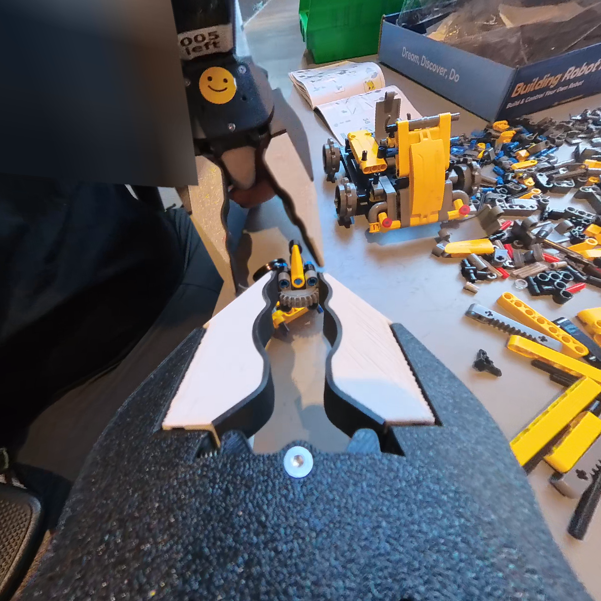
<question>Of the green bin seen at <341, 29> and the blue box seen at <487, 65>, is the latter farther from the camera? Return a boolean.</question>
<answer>False</answer>
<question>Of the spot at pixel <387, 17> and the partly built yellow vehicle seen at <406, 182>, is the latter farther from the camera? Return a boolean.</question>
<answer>False</answer>
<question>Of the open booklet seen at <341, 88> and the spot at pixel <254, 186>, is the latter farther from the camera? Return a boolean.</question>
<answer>False</answer>
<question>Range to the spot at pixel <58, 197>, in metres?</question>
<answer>0.240 metres</answer>
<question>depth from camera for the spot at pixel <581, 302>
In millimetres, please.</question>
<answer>181 millimetres</answer>
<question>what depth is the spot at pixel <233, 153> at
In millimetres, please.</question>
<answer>198 millimetres</answer>
